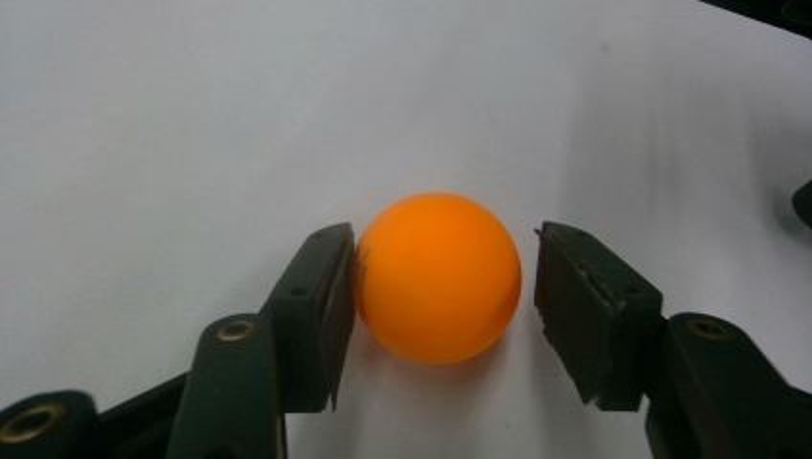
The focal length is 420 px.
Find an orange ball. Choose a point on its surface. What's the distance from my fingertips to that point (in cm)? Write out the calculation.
Where the fingertips would meet: pixel (443, 253), depth: about 11.2 cm
Orange ball: pixel (437, 268), depth: about 7.1 cm
Forward = object depth - fingertip depth = 7.1 - 11.2 = -4.1 cm
Right of the fingertips: about -0.5 cm
Down from the fingertips: about 0.0 cm
Distance = sqrt(forward^2 + right^2 + down^2) = sqrt((-4.1)^2 + (-0.5)^2 + 0.0^2) = 4.1 cm
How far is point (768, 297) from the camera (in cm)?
13.8
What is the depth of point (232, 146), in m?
0.137
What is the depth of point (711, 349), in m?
0.058
